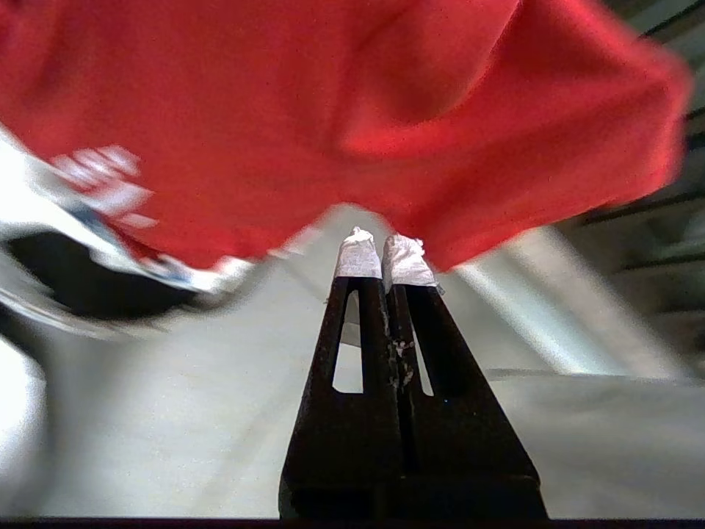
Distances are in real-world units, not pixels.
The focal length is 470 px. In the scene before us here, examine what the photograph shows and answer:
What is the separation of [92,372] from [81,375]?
14mm

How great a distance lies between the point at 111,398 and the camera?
66.5 cm

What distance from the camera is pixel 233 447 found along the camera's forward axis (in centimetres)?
73.7

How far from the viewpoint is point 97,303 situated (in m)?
0.571

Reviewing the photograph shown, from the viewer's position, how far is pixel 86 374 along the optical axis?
65.4cm

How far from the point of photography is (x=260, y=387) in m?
0.766

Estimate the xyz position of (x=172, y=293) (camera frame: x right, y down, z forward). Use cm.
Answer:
(-22.0, 3.5, 57.3)

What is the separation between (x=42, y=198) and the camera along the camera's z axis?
0.490 metres

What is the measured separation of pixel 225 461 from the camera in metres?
0.731

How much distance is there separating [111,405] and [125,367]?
0.055 m

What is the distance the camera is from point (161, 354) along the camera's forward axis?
0.704 m

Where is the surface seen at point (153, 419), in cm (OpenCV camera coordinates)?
(-29.3, 22.8, 68.8)

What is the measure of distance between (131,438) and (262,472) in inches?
8.34

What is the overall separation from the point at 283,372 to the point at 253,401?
0.067m

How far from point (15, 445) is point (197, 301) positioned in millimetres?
274

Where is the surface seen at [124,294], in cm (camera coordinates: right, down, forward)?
(-27.9, 3.7, 57.3)

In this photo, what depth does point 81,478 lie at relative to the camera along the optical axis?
0.634 metres
